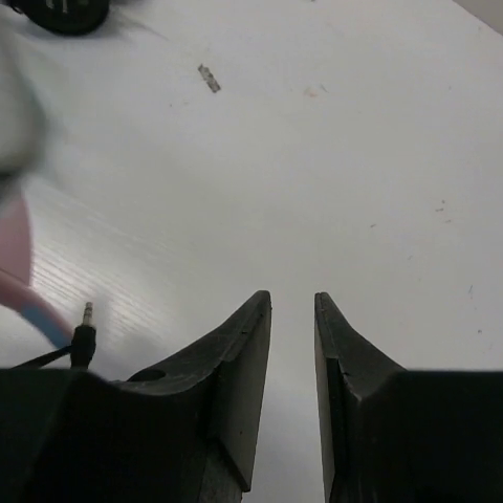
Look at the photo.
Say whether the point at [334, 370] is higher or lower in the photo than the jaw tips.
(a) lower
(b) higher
a
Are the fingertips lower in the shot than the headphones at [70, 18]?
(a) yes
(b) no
a
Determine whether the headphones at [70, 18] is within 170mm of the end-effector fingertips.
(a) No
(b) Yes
a
